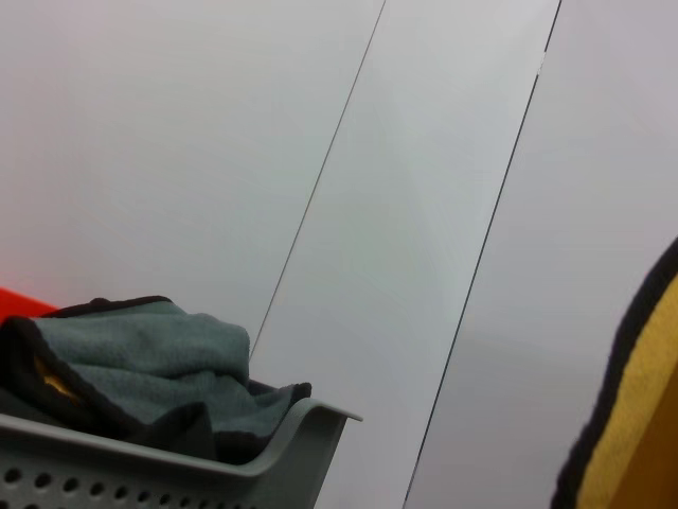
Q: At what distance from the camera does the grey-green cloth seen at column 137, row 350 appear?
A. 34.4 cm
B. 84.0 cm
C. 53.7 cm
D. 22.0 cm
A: A. 34.4 cm
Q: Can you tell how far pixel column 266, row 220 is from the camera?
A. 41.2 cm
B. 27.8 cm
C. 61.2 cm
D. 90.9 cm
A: C. 61.2 cm
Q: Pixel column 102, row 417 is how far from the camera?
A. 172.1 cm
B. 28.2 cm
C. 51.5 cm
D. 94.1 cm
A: B. 28.2 cm
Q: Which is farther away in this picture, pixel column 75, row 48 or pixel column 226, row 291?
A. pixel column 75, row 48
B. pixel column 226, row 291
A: B. pixel column 226, row 291
